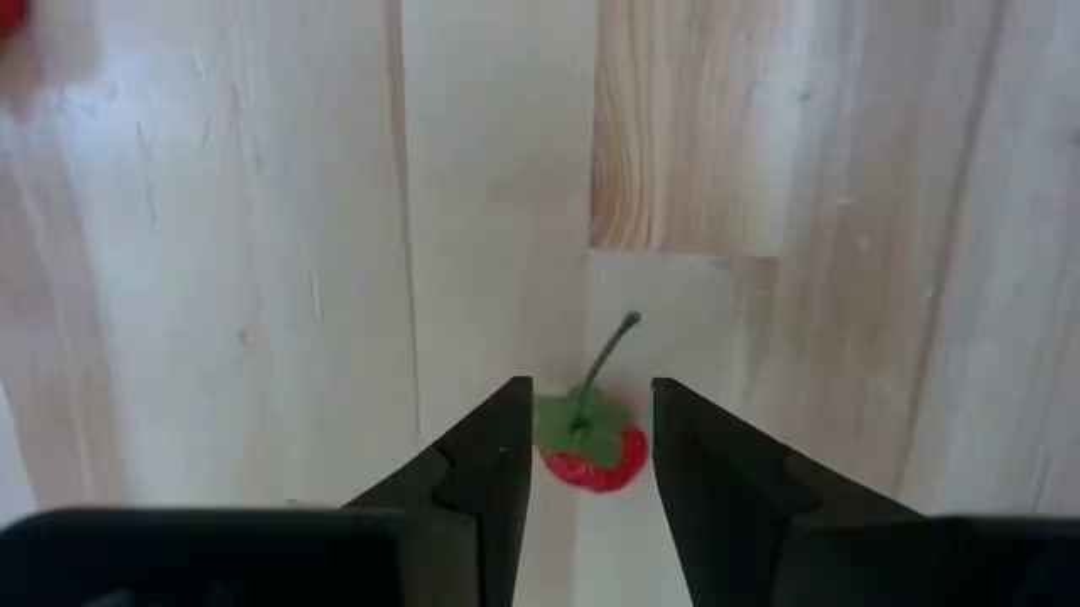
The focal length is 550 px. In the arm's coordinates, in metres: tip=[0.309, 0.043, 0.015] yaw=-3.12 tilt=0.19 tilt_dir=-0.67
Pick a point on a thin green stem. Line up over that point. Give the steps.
Thin green stem: pixel (631, 319)
Going straight down, the gripper lands at: (601, 354)
Gap right in the image ≈ 0.007 m
Gap up in the image ≈ 0.009 m
Image right, in the arm's axes = (cos(yaw), sin(yaw)) = (cos(-3.12), sin(-3.12)) = (-1.000, -0.022)
Image up, in the arm's axes = (-sin(yaw), cos(yaw)) = (0.022, -1.000)
Move = gap right × image right + gap up × image up = 0.007 × (-1.000, -0.022) + 0.009 × (0.022, -1.000) = (-0.007, -0.009) m
New position = tip + move = (0.309, 0.043) + (-0.007, -0.009) = (0.302, 0.034) m
Length of the move = √((-0.007)² + (-0.009)²) = 0.011 m
Lined up before the move (within 0.02 m)? 0.011 < 0.02, so yes
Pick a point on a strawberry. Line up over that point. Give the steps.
Strawberry: pixel (591, 440)
Going straight down, the gripper lands at: (601, 354)
Gap right in the image ≈ -0.001 m
Gap up in the image ≈ -0.022 m
Image right, in the arm's axes = (cos(yaw), sin(yaw)) = (cos(-3.12), sin(-3.12)) = (-1.000, -0.022)
Image up, in the arm's axes = (-sin(yaw), cos(yaw)) = (0.022, -1.000)
Move = gap right × image right + gap up × image up = -0.001 × (-1.000, -0.022) + (-0.022) × (0.022, -1.000) = (0.001, 0.022) m
New position = tip + move = (0.309, 0.043) + (0.001, 0.022) = (0.310, 0.065) m
Length of the move = √(0.001² + 0.022²) = 0.022 m
Lined up before the move (within 0.02 m)? 0.022 ≥ 0.02, so no
